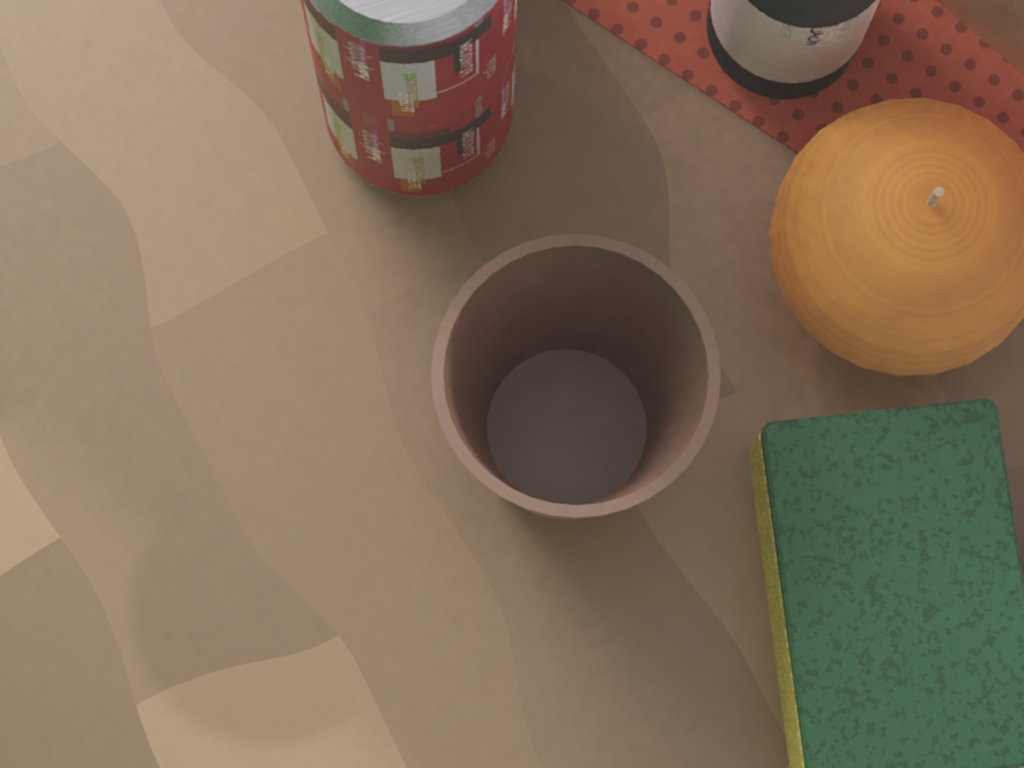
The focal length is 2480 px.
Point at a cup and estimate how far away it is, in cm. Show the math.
Location: (575, 376)
Edges: (474, 274), (676, 476)
Size in pixels = sqrt((676 - 474)^2 + (476 - 274)^2) = 286 px
Actual size ≈ 7.1 cm
Distance = focal length * actual size / size in pixels = 2480 * 7.1 / 286 = 61.6 cm
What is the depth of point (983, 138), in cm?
63.7
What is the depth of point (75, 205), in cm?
69.5
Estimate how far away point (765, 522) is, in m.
0.660
